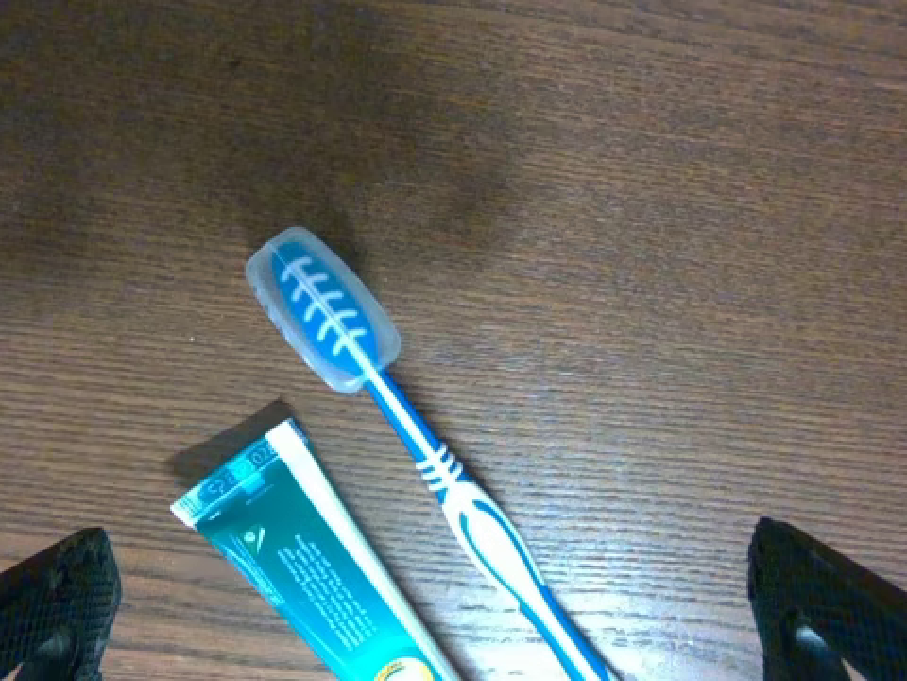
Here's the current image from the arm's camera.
Is it an upward or downward move in the gripper's image to point at the blue-and-white toothbrush seen at (x=329, y=318)?
up
What's the straight-line gap from fingertip to the teal toothpaste tube seen at (x=267, y=511)? In centimetres, please. Just the number.
6.1
At what distance from the camera does the blue-and-white toothbrush seen at (x=329, y=318) appear? In centimetres, please. Just the number.
12.8
side-to-side offset of the blue-and-white toothbrush seen at (x=329, y=318) from fingertips
In centimetres, please.
left by 1.7
